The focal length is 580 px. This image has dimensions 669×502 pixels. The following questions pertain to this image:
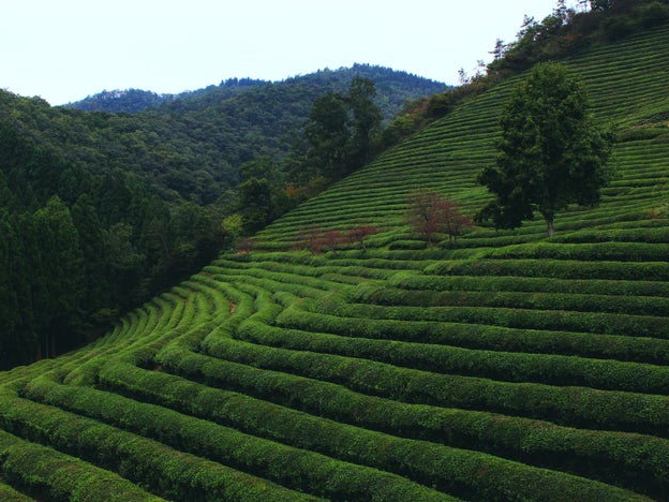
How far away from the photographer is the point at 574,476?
14.5 m

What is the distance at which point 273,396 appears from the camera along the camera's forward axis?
2267 centimetres

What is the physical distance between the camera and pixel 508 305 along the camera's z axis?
2433 cm

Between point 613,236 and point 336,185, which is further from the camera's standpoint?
point 336,185

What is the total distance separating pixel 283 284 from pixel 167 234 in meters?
31.8

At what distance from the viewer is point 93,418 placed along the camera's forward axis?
23.1m

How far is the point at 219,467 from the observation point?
707 inches

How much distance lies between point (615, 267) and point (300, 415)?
47.7ft

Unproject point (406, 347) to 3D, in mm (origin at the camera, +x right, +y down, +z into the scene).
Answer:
(2851, 3789, 23008)

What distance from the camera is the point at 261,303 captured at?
36.9 meters

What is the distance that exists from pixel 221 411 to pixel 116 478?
14.4ft

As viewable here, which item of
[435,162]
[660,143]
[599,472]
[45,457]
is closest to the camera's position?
[599,472]

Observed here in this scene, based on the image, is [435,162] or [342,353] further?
[435,162]

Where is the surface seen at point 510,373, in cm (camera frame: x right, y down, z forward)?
(596, 415, 1982)

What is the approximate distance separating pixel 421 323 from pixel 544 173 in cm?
1291

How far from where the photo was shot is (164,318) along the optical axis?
146 ft

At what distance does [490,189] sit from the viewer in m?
34.4

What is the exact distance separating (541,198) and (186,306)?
28.6 m

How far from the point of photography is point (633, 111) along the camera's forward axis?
195ft

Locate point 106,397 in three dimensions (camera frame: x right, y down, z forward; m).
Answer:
(-9.47, 6.08, 23.81)

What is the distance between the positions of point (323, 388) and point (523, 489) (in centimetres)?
857

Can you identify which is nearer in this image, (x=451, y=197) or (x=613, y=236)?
(x=613, y=236)

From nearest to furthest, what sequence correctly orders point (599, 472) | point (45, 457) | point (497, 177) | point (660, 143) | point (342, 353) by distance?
point (599, 472), point (45, 457), point (342, 353), point (497, 177), point (660, 143)
